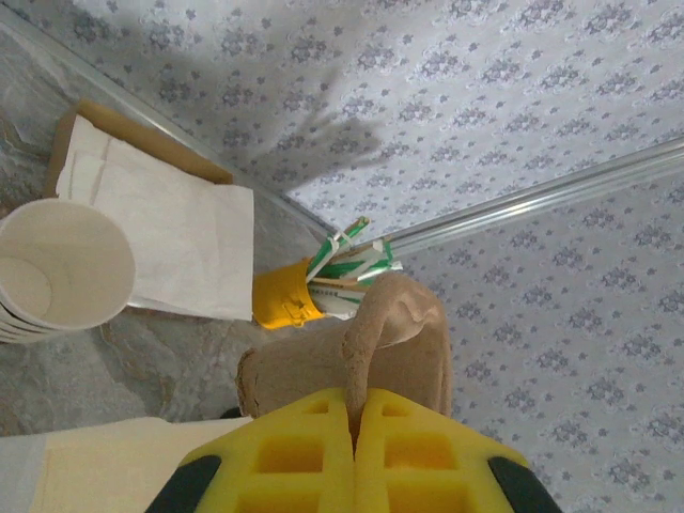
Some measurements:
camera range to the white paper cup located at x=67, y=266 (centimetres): 34
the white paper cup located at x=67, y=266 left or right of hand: left
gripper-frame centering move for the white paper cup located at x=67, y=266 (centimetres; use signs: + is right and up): (-23, -8)
